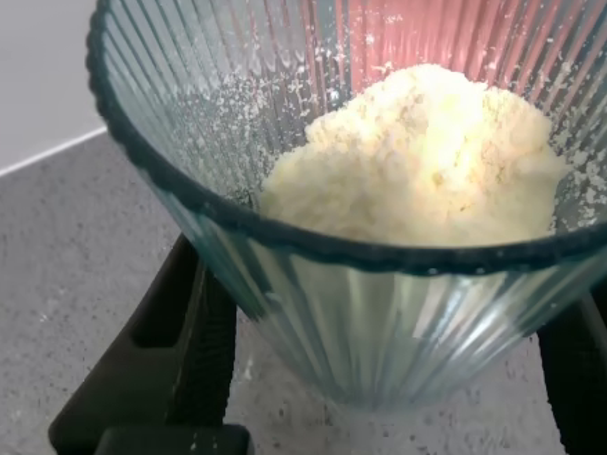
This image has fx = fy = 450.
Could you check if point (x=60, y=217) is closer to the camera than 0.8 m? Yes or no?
yes
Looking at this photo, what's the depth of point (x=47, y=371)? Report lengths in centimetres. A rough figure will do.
29 cm
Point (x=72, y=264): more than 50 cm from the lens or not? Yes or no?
no
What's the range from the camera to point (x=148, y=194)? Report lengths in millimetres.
335 mm
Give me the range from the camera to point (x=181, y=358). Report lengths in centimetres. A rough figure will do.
8 cm
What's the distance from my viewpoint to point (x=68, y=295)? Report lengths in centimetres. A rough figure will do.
31 cm
